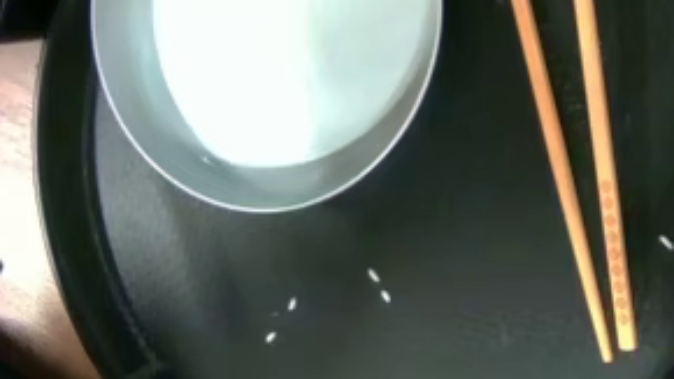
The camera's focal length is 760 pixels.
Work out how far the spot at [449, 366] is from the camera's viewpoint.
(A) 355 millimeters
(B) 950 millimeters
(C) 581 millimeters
(A)

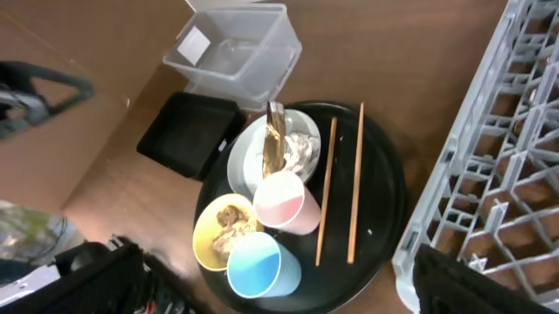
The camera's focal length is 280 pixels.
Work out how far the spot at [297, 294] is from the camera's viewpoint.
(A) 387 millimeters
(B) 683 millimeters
(A)

